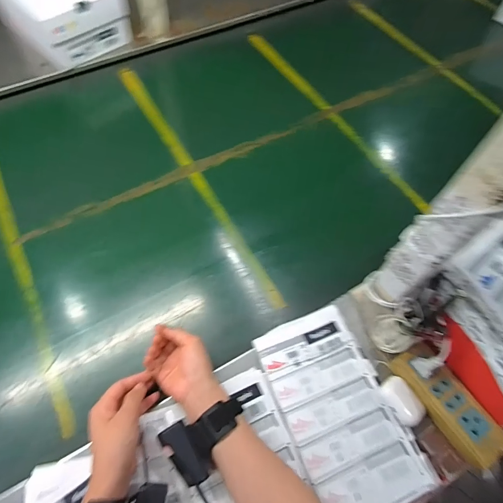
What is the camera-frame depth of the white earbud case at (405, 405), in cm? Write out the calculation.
Opposite edges: (386, 379), (419, 423)
Actual size across the line of sight ≈ 7.4 cm
Size in the image = √((419 − 386)² + (423 − 379)²) = 55 px
Focal length ≈ 350 px
Distance = focal length × actual size / size in the image = 350 × 7.4 / 55 = 47.1 cm
